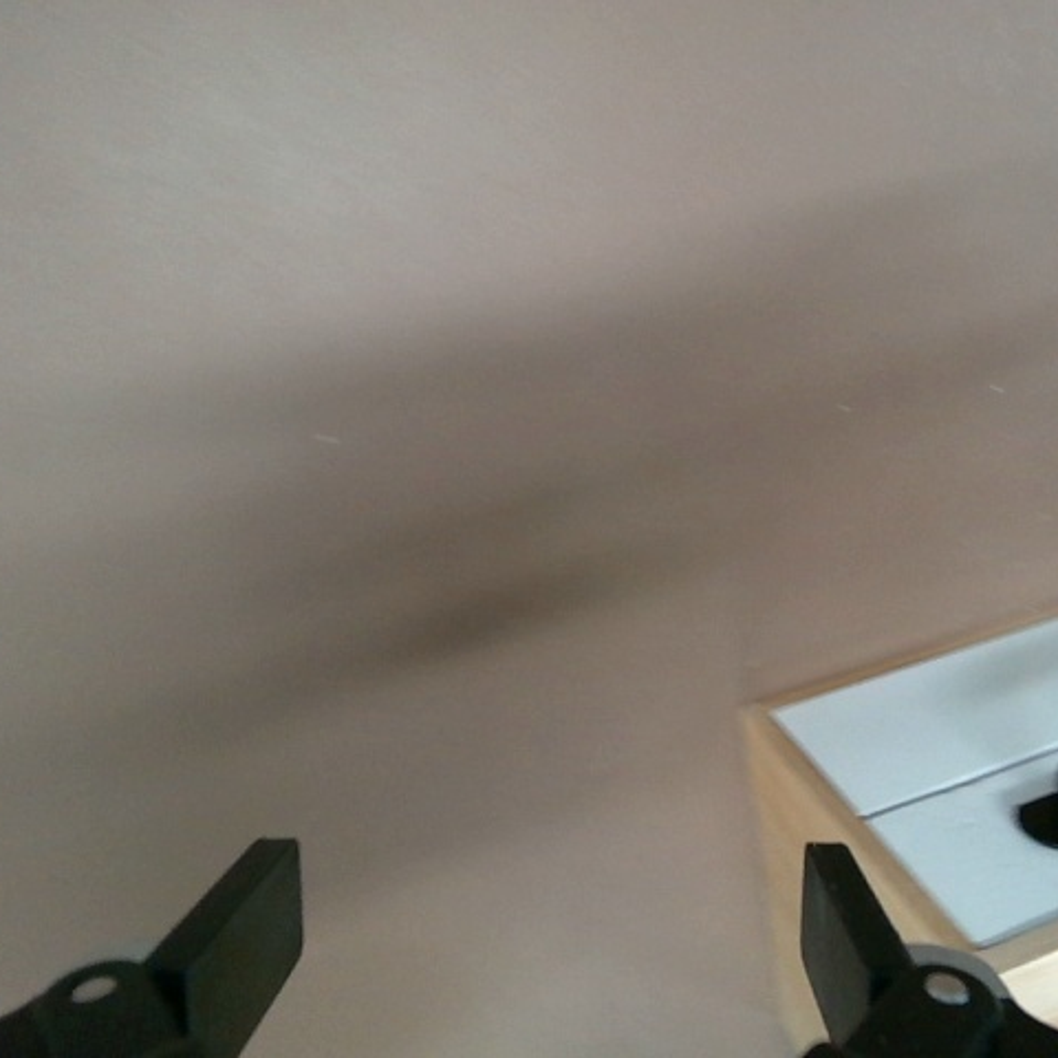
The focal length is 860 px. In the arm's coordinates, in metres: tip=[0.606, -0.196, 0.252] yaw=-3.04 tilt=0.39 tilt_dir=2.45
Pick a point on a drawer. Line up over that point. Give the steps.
Drawer: pixel (1001, 752)
Going straight down, the gripper lands at: (428, 480)
Offset right in the picture ≈ 0.253 m
Offset up in the picture ≈ -0.131 m
Picture right, in the arm's axes = (cos(yaw), sin(yaw)) = (cos(-3.04), sin(-3.04)) = (-0.995, -0.101)
Picture up, in the arm's axes = (-sin(yaw), cos(yaw)) = (0.101, -0.995)
Move = offset right · picture right + offset up · picture up = 0.253 · (-0.995, -0.101) + (-0.131) · (0.101, -0.995) = (-0.265, 0.105) m
Target = tip + move = (0.606, -0.196) + (-0.265, 0.105) = (0.341, -0.091) m
Length of the move = √((-0.265)² + 0.105²) = 0.285 m
Lined up before the move (within 0.02 m)? 0.285 ≥ 0.02, so no
